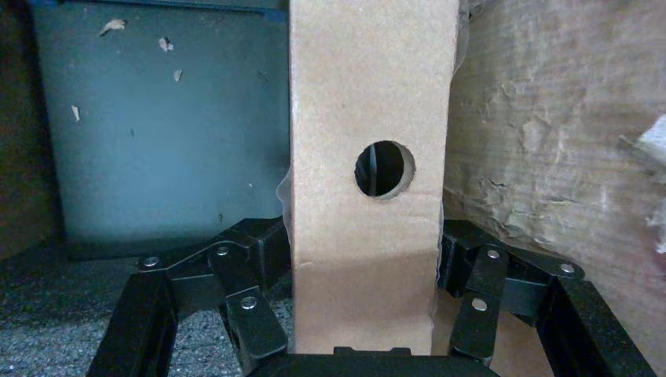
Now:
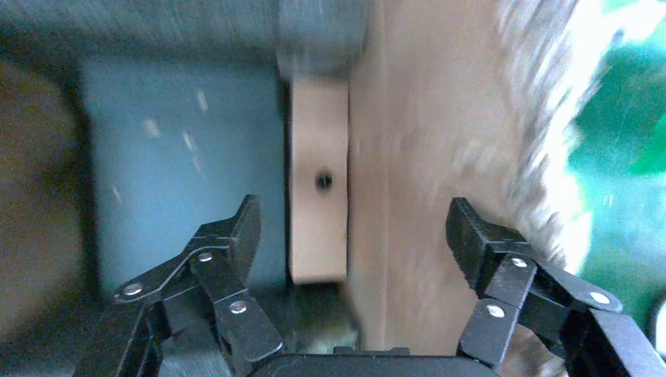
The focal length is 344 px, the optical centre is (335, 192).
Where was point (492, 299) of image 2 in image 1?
on the gripper
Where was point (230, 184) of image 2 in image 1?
[203, 80]
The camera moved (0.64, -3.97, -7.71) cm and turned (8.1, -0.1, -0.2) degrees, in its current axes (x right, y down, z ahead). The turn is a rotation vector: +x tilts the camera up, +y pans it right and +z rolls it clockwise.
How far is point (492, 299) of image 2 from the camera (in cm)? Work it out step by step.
Same point in image 1: it moves with the camera, so can't triangulate
Depth by eye ≈ 8.9 cm
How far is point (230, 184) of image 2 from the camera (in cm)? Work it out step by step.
Same point in image 1: (203, 80)
Lens distortion: small
With the camera's turn undone = (203, 80) rotated by (-8.1, 0.1, 0.2) degrees = (209, 131)
Parallax in y = 131 − 184 = -53 px
Pixels from centre = 131 − 192 = -61 px
Depth = (focal length × move down − pixels from centre × move ahead) / parallax = (344 × (-3.97) − (-61) × (-7.71)) / (-53) = (-1365.68 − 470.31) / (-53) = -1835.99 / (-53) = 34.6 cm
